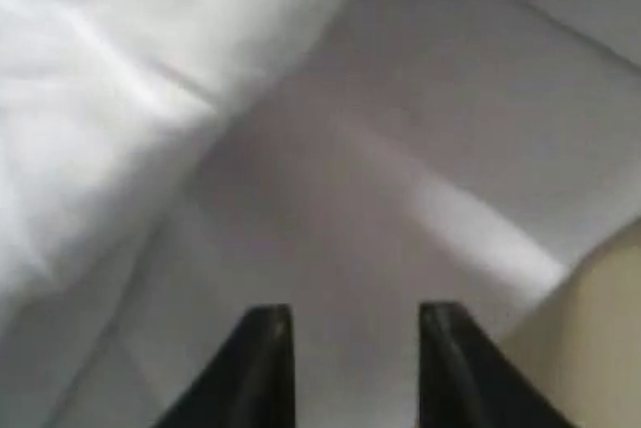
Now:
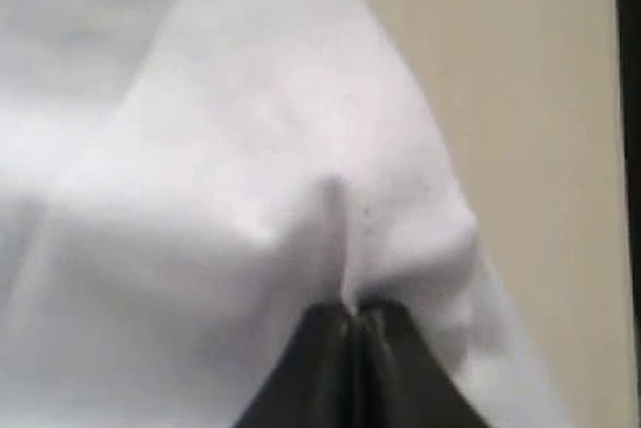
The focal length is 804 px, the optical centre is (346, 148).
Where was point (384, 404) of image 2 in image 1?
on the gripper
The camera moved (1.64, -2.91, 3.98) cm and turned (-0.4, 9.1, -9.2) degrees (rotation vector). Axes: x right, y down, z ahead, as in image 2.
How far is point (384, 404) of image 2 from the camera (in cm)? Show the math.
Same point in image 1: it moves with the camera, so can't triangulate
Depth ≈ 8.8 cm
